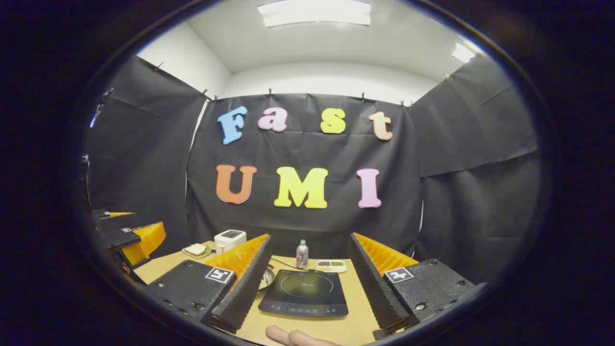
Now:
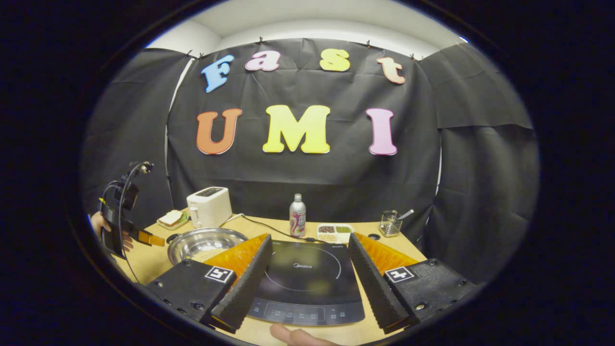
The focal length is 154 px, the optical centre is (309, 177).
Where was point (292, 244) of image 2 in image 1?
[297, 273]
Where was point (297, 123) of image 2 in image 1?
[302, 184]
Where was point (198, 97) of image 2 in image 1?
[216, 147]
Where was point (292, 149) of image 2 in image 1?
[297, 204]
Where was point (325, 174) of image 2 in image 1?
[323, 223]
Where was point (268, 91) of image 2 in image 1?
[278, 152]
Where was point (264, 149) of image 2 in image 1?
[275, 203]
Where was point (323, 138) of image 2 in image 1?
[322, 196]
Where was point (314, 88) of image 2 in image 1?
[316, 151]
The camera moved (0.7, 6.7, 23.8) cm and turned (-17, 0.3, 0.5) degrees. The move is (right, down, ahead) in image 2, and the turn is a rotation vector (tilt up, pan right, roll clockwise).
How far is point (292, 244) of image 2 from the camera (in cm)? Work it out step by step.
Match in image 1: (297, 273)
Lens distortion: too large to triangulate
Estimated depth ≈ 47.3 cm
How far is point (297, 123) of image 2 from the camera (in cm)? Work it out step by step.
Match in image 1: (302, 184)
Lens distortion: too large to triangulate
Estimated depth ≈ 82.5 cm
